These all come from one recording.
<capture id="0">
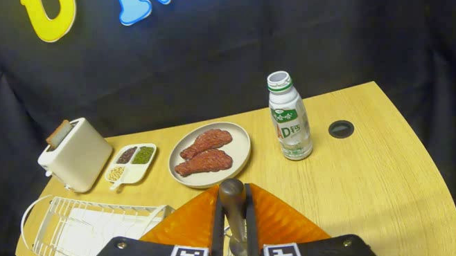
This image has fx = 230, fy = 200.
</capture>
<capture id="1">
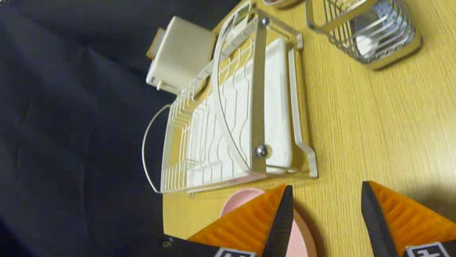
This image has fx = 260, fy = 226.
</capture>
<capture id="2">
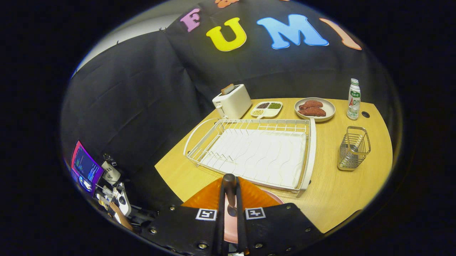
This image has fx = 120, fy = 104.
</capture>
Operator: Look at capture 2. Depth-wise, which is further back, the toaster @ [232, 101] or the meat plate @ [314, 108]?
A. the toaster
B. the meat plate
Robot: A.
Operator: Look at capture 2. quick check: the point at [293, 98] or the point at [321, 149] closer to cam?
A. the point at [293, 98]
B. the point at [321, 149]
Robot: B.
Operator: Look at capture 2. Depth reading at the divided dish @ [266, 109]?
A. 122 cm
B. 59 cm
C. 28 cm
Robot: B.
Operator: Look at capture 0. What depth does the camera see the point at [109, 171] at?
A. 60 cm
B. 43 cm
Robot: A.
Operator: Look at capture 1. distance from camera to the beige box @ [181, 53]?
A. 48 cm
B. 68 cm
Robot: B.
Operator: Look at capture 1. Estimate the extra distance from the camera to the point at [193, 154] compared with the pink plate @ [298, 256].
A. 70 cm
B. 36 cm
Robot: B.
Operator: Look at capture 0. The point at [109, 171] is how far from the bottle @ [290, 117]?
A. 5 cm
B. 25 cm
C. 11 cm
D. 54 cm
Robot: D.
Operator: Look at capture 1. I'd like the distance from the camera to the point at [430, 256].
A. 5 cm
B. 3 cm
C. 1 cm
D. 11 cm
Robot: A.
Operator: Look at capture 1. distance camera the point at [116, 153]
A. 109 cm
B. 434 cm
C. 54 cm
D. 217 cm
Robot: A.
